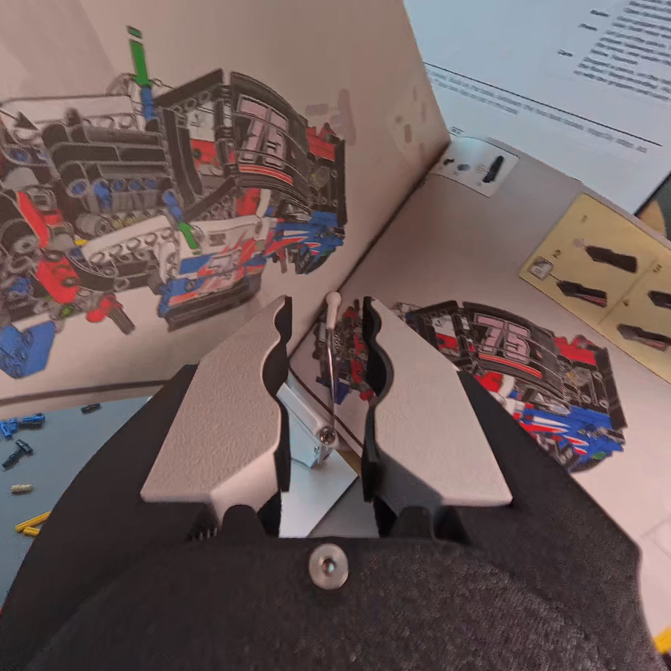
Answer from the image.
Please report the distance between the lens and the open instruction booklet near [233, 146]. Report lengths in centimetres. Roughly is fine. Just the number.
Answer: 11
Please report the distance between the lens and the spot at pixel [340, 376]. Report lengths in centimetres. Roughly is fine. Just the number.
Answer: 22
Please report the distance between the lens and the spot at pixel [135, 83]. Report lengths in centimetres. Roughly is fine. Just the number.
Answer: 8
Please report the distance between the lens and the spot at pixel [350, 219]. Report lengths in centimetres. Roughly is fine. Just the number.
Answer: 18
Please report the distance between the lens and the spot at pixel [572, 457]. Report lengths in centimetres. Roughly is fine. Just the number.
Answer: 19
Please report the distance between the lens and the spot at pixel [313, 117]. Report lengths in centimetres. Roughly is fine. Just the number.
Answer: 13
